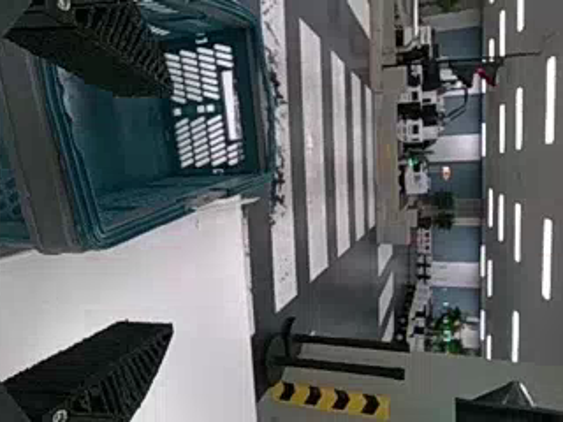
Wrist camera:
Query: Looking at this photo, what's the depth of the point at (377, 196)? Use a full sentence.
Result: The estimated depth of the point at (377, 196) from the camera is 6.64 metres.
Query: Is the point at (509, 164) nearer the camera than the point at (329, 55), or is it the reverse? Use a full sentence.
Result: When the point at (509, 164) and the point at (329, 55) are compared by distance to the camera, the closer is the point at (329, 55).
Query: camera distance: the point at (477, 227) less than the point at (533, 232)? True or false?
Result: False.
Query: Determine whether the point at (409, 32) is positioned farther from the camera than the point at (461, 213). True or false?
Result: False.
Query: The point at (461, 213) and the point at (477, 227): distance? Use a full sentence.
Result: The distance from the point at (461, 213) to the point at (477, 227) is 0.73 metres.
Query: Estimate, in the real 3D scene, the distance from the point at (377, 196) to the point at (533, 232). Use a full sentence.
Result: The Euclidean distance from the point at (377, 196) to the point at (533, 232) measures 2.86 metres.
